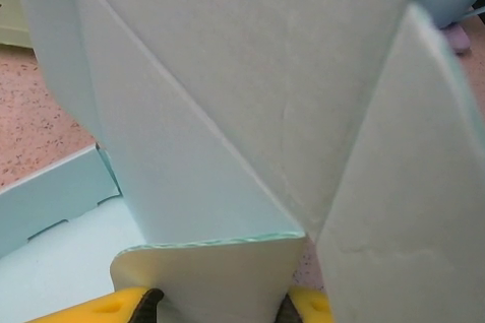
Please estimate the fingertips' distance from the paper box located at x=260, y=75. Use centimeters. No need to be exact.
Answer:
6
